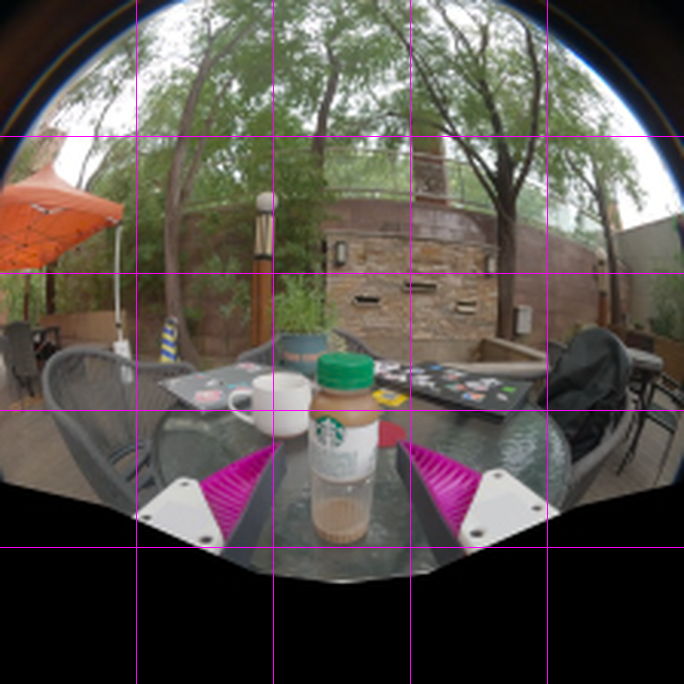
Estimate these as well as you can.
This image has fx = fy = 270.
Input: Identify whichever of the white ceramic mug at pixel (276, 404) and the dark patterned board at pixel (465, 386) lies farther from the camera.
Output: The dark patterned board
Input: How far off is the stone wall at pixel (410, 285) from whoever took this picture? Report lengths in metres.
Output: About 3.52 metres
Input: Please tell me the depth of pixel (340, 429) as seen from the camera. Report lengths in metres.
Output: About 0.18 metres
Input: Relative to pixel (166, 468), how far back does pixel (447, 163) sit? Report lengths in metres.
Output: About 3.00 metres
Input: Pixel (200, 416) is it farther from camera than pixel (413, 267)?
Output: No
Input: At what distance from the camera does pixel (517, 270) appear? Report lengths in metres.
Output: About 3.58 metres
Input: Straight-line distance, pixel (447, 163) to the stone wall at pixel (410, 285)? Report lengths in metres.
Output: About 2.17 metres
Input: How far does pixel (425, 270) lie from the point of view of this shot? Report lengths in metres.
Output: About 3.49 metres
